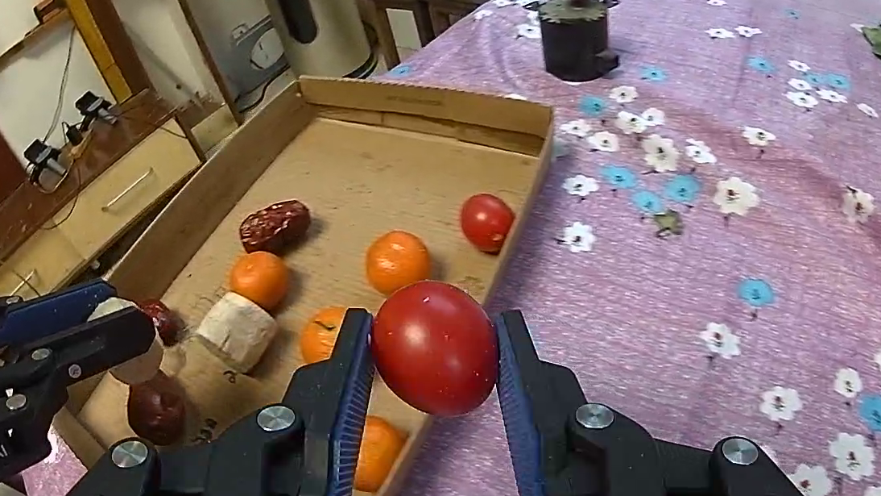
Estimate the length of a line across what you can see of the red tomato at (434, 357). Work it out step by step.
Actual size ≈ 3.1 cm
Endpoints: (434, 281), (434, 414)
Size in pixels = 414 − 281 = 133 px
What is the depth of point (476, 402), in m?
0.106
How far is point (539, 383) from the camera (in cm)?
9.1
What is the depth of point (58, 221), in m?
1.324
